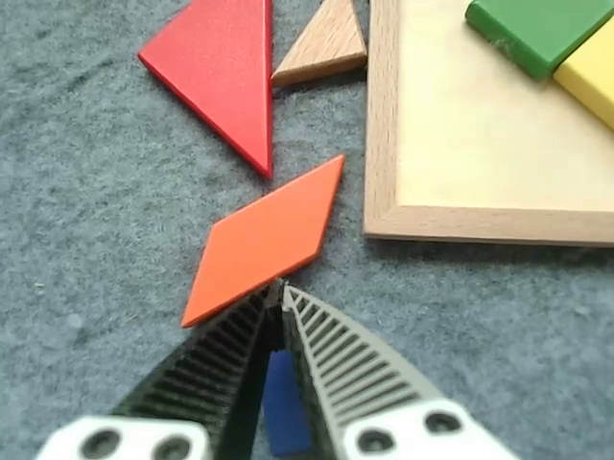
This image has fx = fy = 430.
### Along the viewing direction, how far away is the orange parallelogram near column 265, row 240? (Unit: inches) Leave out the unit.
5.4

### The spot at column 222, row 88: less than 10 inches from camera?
yes

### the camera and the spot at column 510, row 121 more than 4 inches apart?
yes

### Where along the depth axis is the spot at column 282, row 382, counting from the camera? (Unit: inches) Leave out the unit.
5.0

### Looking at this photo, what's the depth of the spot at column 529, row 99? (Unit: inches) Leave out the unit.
5.7

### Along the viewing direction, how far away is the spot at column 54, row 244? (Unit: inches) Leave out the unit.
6.0

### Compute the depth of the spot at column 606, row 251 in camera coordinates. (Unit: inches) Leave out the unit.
5.3

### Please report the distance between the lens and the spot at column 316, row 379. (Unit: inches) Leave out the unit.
3.4

